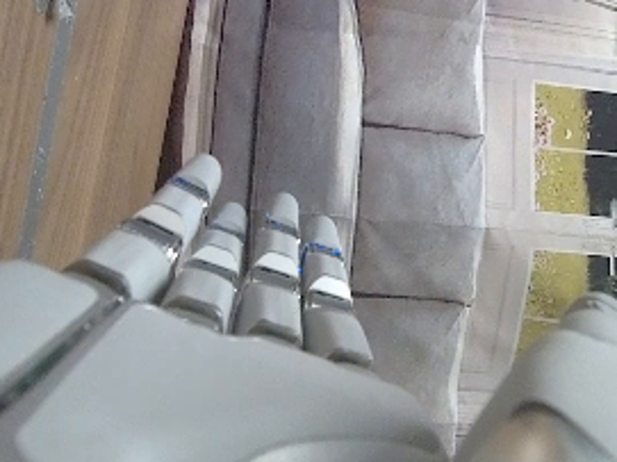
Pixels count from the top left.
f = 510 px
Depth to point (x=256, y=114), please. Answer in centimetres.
~58.1 cm.

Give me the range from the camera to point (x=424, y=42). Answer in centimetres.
~58.7 cm.

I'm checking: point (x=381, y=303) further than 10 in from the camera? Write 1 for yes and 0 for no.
1

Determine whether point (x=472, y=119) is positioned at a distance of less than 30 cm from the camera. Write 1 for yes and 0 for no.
0

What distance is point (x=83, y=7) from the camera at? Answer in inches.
~14.1 in.

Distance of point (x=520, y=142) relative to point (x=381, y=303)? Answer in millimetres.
~242 mm.

